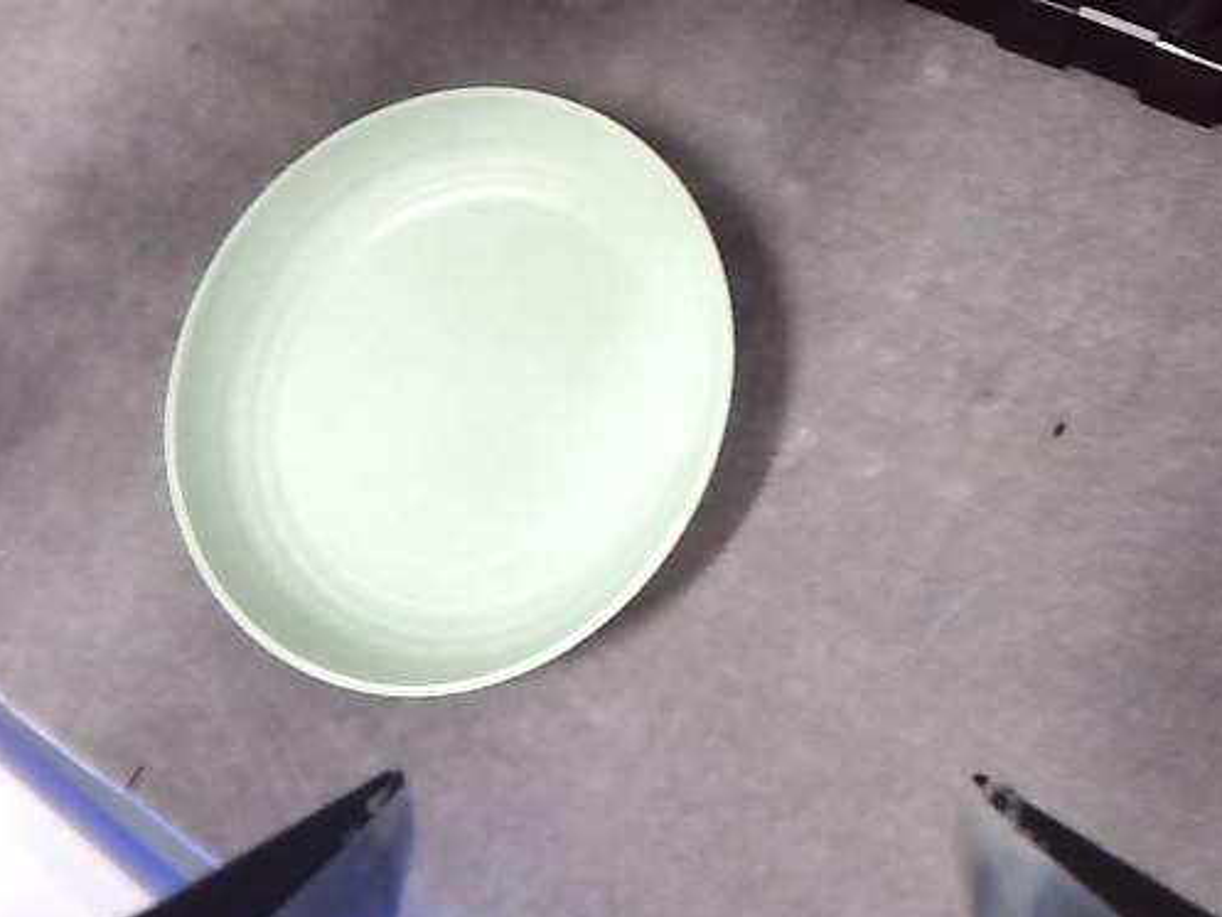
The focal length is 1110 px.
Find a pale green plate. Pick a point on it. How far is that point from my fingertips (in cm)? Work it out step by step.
Where the fingertips would meet: at (702, 800), depth ≈ 13.4 cm
Pale green plate: at (451, 379), depth ≈ 37.8 cm
Forward = object depth - fingertip depth = 37.8 - 13.4 = 24.4 cm
Right of the fingertips ≈ -8.6 cm
Down from the fingertips ≈ -9.7 cm
Total distance = √(forward² + right² + down²) = √(24.4² + (-8.6)² + (-9.7)²) = 27.6 cm
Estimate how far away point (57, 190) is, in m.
0.440
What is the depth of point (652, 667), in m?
0.349
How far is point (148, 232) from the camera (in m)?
0.426
